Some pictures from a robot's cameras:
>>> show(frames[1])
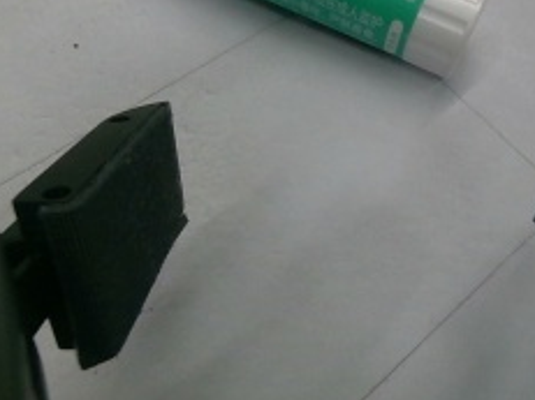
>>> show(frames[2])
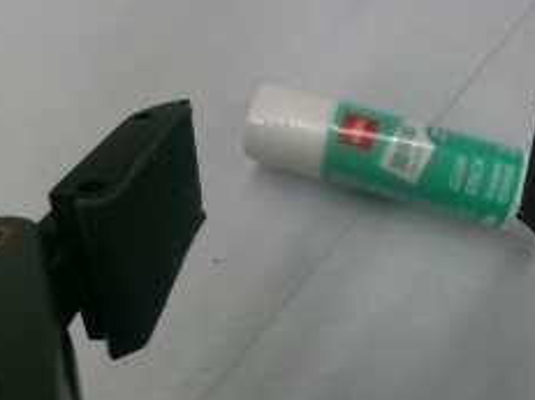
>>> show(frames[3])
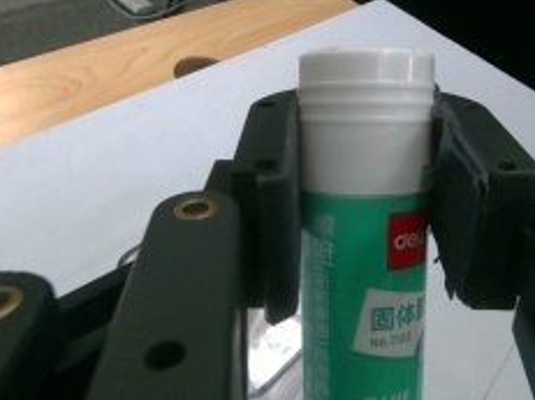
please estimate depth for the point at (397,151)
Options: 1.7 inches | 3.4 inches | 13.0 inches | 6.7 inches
3.4 inches
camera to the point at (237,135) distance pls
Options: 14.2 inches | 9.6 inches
14.2 inches
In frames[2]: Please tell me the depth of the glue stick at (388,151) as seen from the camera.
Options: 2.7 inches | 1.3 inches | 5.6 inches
5.6 inches
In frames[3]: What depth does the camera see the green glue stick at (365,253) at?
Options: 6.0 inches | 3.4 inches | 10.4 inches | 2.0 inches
3.4 inches
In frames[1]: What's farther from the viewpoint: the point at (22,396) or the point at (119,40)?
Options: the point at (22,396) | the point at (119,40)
the point at (119,40)
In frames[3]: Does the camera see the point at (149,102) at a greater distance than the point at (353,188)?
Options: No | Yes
Yes
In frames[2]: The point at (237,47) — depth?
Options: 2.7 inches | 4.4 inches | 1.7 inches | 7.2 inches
7.2 inches
